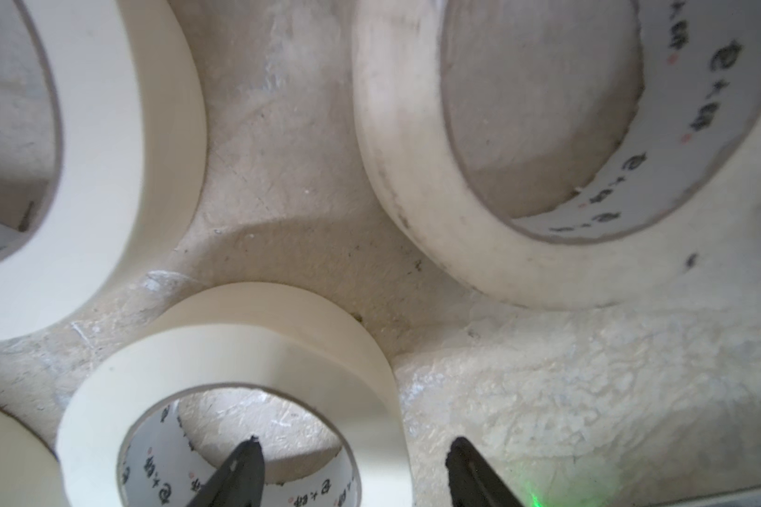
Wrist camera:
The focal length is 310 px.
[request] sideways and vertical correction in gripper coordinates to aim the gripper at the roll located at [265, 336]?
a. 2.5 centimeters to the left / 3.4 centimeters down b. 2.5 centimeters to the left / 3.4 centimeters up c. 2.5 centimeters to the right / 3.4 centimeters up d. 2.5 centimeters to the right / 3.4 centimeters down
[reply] b
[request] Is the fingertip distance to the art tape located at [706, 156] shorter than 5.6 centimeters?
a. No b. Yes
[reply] a
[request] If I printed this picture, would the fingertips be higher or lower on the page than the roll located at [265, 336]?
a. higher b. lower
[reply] b
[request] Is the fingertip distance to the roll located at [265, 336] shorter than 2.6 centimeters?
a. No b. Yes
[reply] a
